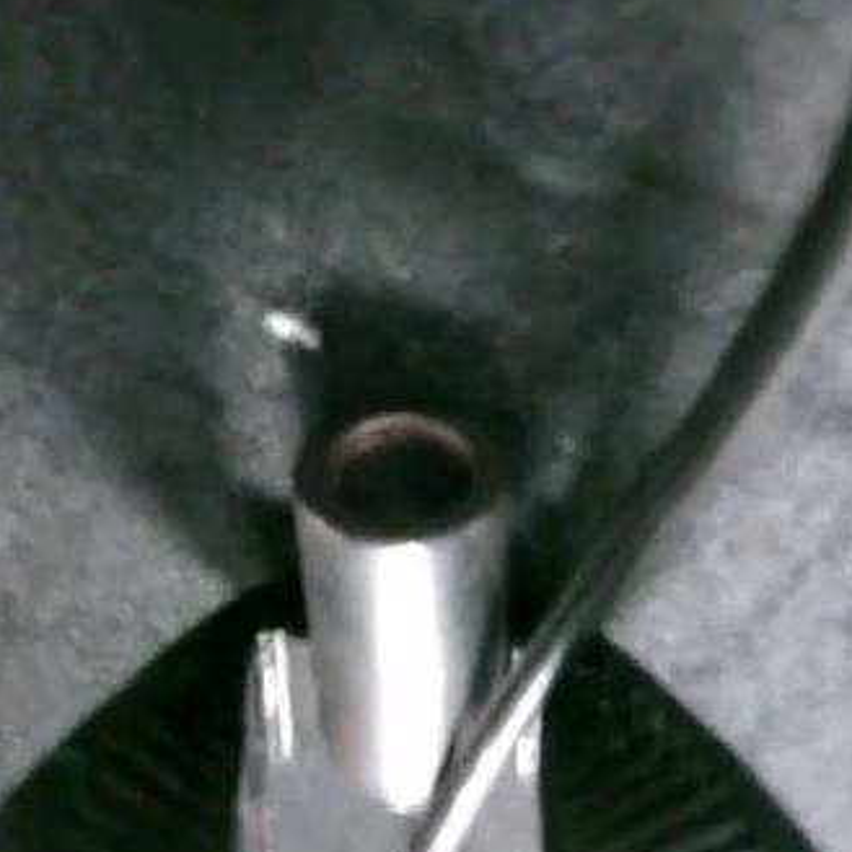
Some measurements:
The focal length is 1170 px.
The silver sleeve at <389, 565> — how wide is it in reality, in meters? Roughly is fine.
Roughly 0.02 m.
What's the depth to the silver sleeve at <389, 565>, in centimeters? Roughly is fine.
Roughly 10 cm.
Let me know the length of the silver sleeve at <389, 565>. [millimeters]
Roughly 41 mm.
